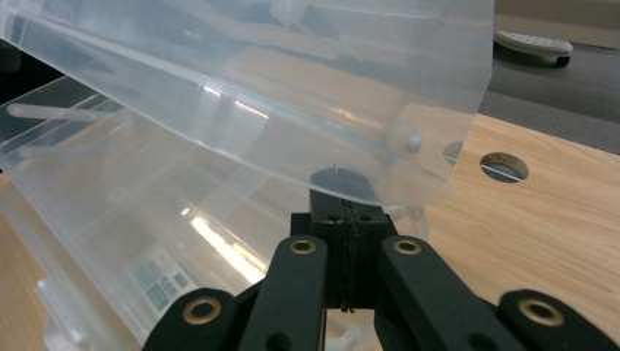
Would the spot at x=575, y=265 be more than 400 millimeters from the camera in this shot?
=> No.
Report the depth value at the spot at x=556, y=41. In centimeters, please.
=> 152.1 centimeters.
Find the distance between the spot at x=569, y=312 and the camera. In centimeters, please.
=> 5.5 centimeters.
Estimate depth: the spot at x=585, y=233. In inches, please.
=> 11.7 inches.
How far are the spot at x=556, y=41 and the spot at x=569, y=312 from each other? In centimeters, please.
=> 197.6 centimeters.
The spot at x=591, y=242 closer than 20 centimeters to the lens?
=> No.
